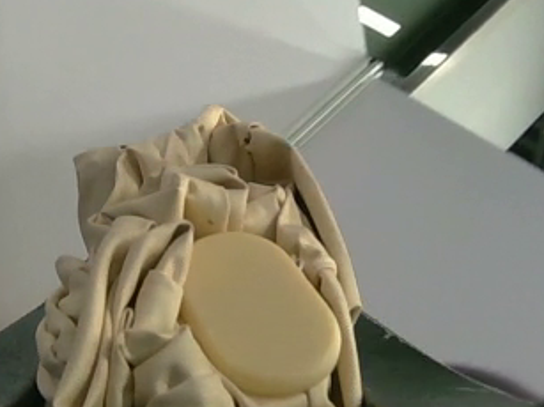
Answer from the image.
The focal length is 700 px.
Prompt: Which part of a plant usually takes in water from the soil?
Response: The roots usually take in water from the soil.

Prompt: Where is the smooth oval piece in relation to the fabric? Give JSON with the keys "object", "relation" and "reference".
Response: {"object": "smooth oval piece", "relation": "on", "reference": "crumpled fabric"}

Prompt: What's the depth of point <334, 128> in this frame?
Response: 44.2 inches

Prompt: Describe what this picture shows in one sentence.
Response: A crumpled bundle of beige fabric with a smooth cream oval piece at its front is seen close up, with pale flat surfaces and some dark green areas behind it.

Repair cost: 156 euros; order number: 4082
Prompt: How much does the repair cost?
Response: The repair costs 156 euros.

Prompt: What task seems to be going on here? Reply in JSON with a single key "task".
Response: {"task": "handling a bundle of beige fabric with a smooth oval piece on it"}

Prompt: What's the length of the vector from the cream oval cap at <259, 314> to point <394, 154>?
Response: 39.6 inches

